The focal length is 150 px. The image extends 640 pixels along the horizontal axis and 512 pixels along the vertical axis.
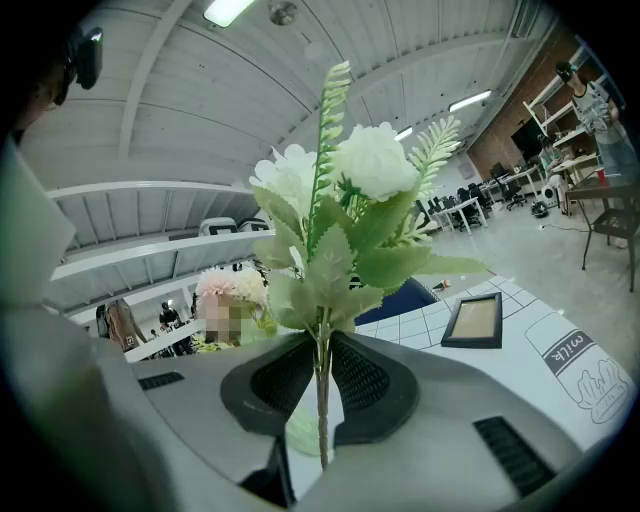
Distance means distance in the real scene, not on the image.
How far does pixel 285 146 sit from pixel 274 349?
2599 millimetres

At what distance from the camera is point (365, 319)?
575 mm

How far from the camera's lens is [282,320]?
3.81 inches

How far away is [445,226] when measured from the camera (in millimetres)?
4102

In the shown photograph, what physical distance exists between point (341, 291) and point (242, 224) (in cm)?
142.7

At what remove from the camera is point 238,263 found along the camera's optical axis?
1531 millimetres

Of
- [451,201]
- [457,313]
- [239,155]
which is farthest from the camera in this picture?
[451,201]

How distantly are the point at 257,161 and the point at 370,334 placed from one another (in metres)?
2.722

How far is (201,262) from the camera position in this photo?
3.290 feet

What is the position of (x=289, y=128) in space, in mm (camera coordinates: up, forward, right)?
(1848, 1748, -479)

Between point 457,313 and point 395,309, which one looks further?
point 395,309

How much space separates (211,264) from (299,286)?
1460 millimetres

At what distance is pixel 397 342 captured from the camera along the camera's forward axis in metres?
0.318

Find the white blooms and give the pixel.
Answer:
(370, 165)

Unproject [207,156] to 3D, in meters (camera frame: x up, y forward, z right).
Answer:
(1.336, 1.484, -1.526)

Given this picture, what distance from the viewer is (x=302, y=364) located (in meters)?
0.085

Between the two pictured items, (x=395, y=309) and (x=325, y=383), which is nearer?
(x=325, y=383)

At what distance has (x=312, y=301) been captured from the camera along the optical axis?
9.7 cm
